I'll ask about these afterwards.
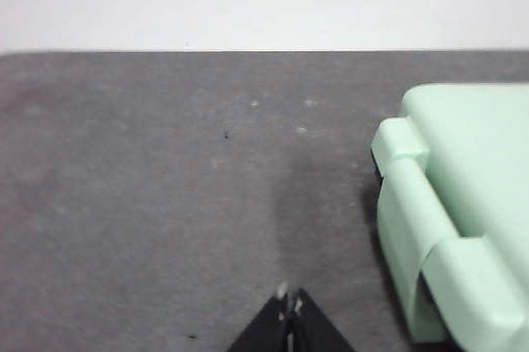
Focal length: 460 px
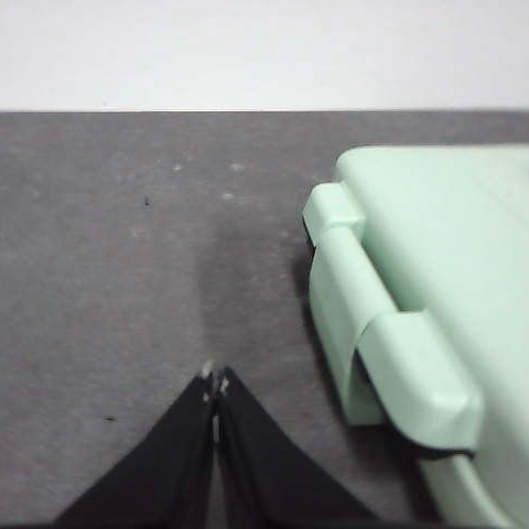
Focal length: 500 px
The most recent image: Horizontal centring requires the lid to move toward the left.
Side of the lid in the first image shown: right.
